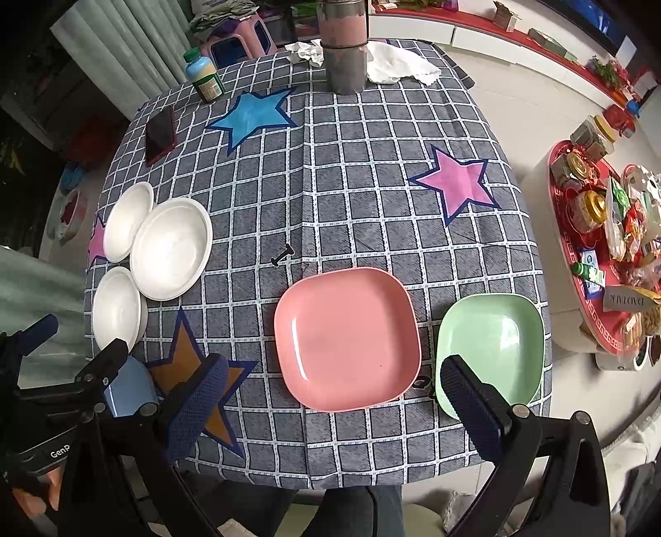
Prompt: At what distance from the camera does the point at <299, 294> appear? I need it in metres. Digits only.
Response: 0.269

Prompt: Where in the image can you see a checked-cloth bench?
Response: <372, 174>

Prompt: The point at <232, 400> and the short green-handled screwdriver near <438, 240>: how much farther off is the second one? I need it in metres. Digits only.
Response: No short green-handled screwdriver in view

